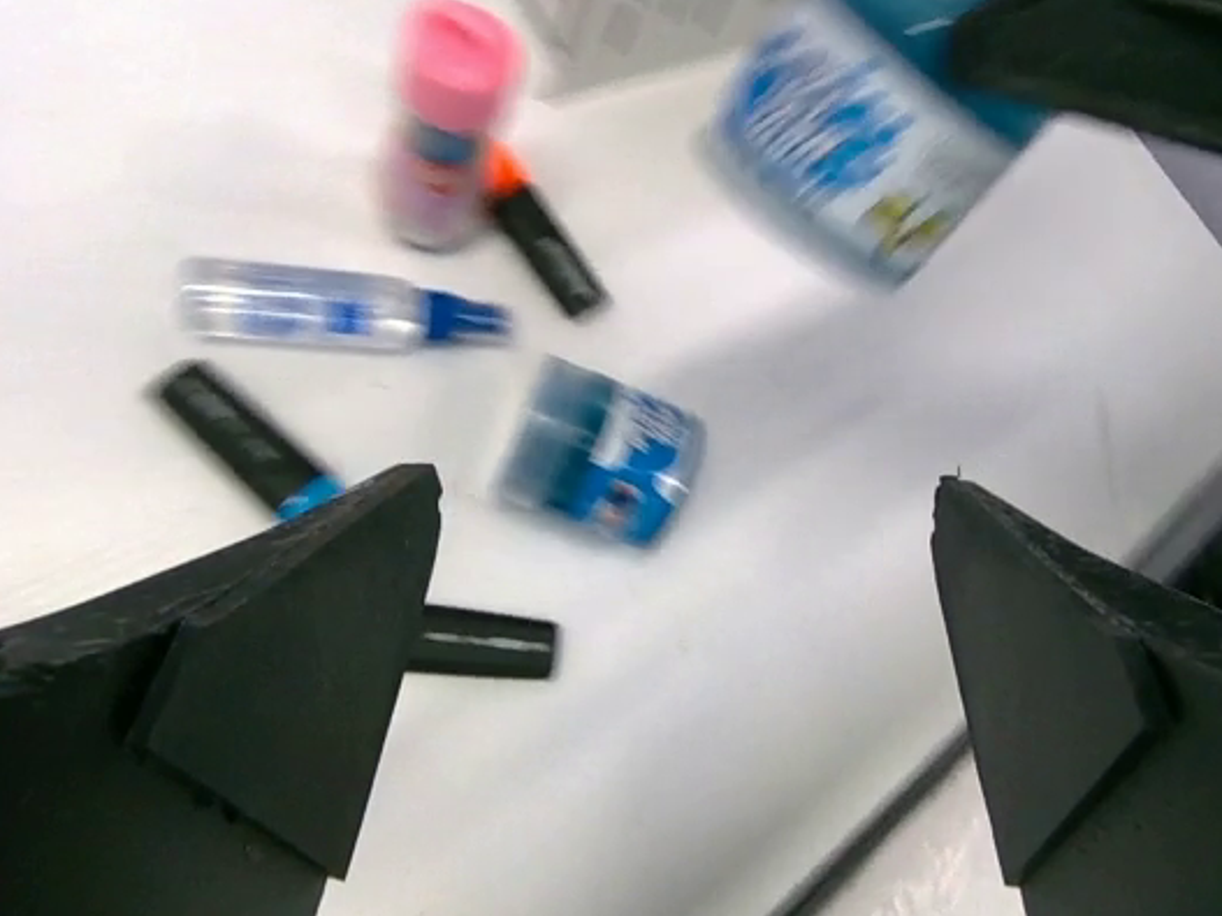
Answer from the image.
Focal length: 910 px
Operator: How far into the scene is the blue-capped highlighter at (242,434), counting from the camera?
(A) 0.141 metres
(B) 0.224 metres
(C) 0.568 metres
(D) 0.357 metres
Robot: D
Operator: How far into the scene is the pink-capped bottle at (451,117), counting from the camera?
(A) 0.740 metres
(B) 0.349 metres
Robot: B
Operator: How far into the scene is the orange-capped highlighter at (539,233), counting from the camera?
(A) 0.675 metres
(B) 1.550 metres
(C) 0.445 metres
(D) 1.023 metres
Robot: C
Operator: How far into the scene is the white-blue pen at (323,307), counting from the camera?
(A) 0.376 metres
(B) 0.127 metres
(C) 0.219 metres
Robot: A
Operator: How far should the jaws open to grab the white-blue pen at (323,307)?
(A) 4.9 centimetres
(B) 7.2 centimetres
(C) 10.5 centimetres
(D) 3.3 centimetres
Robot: D
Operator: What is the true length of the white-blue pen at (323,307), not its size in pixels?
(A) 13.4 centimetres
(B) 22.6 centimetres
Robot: A
